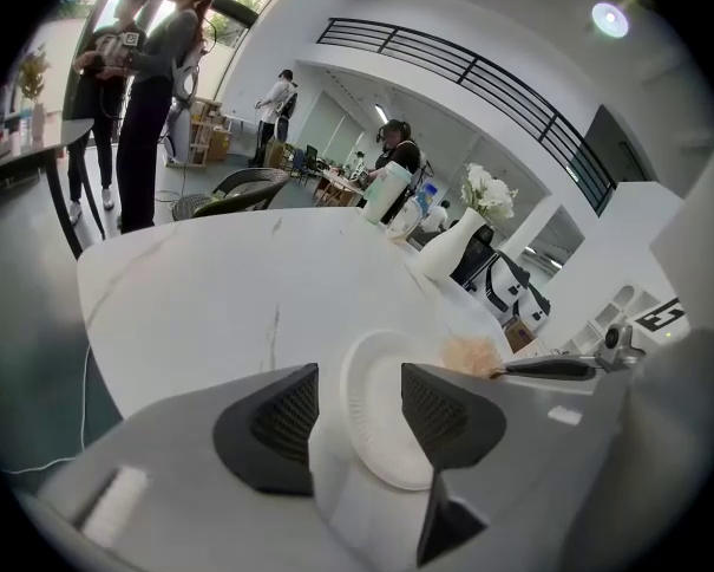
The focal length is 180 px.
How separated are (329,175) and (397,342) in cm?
171.2

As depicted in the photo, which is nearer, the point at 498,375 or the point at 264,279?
the point at 498,375

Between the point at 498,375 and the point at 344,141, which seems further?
the point at 344,141

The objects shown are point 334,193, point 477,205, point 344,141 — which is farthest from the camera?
point 344,141

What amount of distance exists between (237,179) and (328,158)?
5.07 meters

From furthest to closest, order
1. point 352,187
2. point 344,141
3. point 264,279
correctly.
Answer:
point 344,141 > point 352,187 > point 264,279

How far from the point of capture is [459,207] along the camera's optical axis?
4246mm

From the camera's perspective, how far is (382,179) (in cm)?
46.6

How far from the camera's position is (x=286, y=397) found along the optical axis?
0.07m

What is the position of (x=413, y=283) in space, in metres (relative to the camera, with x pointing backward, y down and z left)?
(-0.375, -0.006, -0.123)

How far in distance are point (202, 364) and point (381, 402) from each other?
14.3 centimetres

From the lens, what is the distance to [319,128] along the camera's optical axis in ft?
12.85

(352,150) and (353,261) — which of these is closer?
(353,261)

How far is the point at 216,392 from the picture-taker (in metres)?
0.06

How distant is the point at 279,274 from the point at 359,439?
171 mm

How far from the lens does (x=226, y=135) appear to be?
1933 mm

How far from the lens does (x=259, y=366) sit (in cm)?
11.3

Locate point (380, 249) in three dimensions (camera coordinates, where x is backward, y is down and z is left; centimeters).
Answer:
(-41.0, -8.5, -5.5)

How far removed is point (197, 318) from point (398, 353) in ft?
0.64

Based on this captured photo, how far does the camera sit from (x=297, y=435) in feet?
0.27

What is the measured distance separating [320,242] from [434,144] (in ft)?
16.73

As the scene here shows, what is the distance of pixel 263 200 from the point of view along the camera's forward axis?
64.5 centimetres

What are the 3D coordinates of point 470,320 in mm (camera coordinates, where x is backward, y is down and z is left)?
(-407, 91, -288)
